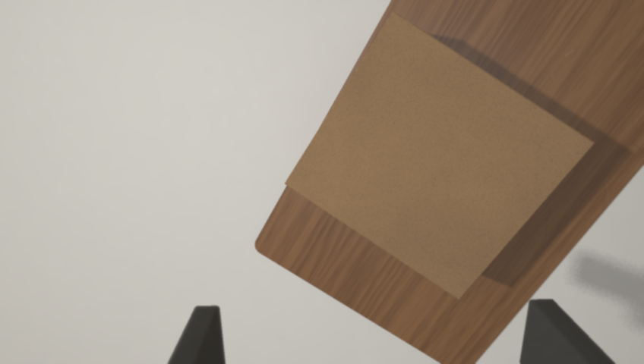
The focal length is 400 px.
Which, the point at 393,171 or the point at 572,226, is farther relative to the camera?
the point at 572,226

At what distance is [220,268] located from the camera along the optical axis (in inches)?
13.53

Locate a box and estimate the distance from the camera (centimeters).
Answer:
[434,157], 23.2 centimeters

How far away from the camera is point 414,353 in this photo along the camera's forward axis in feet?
1.088

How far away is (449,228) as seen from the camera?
240mm

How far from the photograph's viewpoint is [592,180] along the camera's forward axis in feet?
0.911

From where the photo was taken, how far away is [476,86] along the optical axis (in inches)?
8.67

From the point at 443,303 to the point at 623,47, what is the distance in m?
0.213

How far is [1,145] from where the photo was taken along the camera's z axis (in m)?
0.352

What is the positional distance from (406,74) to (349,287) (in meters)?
0.178

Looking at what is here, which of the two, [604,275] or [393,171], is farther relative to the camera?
[604,275]

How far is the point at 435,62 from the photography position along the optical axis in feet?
0.725

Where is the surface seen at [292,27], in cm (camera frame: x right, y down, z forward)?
(-2.1, -11.1, 28.9)

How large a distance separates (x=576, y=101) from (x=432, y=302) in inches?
6.93

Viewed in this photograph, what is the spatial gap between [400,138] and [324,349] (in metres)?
0.206

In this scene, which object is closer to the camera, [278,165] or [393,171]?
[393,171]

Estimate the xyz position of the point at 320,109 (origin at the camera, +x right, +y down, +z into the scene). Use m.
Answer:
(-0.001, -0.054, 0.299)

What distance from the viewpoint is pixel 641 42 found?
0.255 m
